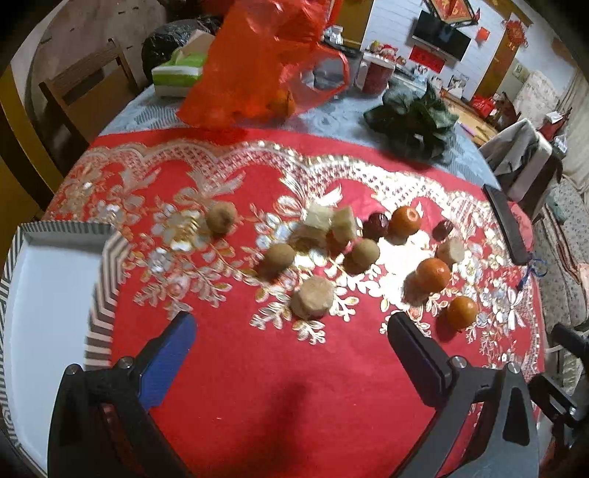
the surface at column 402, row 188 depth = 25.8 cm
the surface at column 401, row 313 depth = 10.1 cm
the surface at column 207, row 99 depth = 23.0 cm
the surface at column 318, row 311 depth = 16.5 cm
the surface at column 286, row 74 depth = 18.4 cm
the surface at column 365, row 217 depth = 22.7 cm
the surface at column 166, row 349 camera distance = 7.8 cm
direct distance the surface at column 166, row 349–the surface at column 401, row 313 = 11.1 cm
